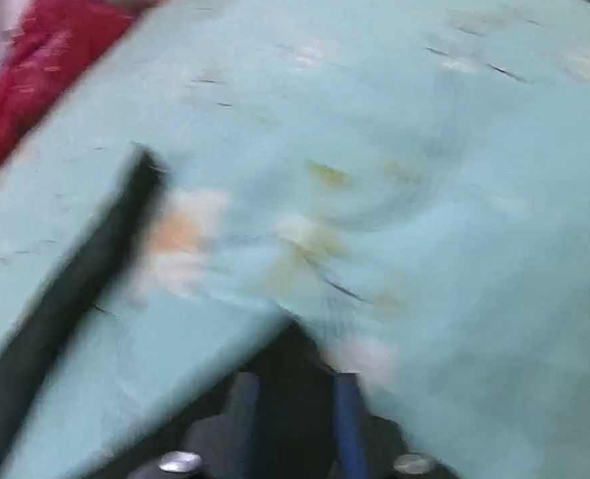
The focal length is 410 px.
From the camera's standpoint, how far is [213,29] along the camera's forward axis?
0.557 meters

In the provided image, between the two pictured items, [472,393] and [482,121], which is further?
[482,121]

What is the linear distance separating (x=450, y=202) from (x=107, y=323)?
263mm

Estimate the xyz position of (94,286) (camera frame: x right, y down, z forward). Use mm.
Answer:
(-170, 37, 320)

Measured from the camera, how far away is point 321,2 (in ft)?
1.384

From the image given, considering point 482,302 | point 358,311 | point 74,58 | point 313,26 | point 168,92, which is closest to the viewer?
point 482,302

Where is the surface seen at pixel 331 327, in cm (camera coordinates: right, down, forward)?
(1.8, 4.4, 20.3)

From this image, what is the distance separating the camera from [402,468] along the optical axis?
0.228ft

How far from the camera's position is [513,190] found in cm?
19.2

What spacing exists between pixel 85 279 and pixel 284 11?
38.8 centimetres

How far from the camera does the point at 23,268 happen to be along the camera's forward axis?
47.2cm

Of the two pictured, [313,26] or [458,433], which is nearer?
[458,433]

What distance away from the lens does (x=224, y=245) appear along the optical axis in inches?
10.81

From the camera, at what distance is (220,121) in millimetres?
377

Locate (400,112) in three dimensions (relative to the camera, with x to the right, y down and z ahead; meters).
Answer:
(0.070, -0.086, 0.260)

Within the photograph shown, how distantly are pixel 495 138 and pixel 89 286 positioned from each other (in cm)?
32.3

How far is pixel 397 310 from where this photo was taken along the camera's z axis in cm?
19.2

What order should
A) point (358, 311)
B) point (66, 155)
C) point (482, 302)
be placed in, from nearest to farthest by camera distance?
1. point (482, 302)
2. point (358, 311)
3. point (66, 155)

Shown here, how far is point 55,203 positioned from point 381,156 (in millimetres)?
482

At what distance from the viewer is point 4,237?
591 mm

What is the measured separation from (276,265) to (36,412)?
26.7 centimetres

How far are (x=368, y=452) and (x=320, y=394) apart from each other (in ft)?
0.375

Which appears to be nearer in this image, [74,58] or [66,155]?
[66,155]
